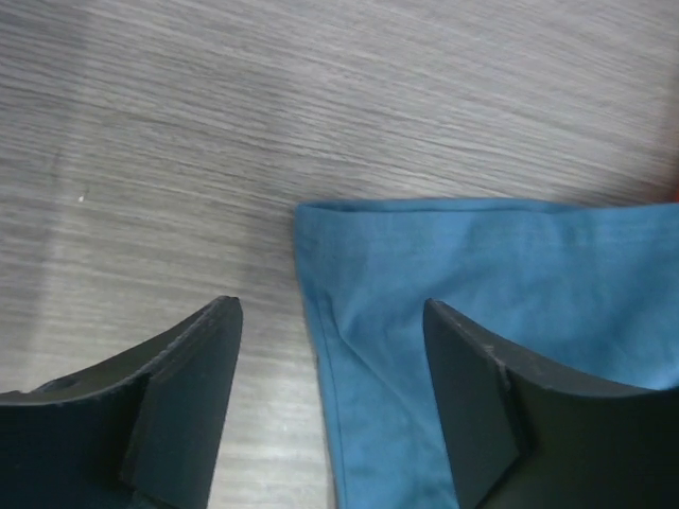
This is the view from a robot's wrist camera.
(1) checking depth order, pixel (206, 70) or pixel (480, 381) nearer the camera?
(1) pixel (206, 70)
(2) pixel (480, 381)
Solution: 2
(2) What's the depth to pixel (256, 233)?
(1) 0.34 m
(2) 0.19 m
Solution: 2
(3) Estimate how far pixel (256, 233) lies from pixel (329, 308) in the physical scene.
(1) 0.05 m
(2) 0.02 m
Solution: 1
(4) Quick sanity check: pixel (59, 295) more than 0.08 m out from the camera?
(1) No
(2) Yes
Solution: 2
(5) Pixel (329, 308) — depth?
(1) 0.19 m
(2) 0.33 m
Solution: 1
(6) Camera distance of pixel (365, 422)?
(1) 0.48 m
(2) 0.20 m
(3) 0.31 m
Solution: 2
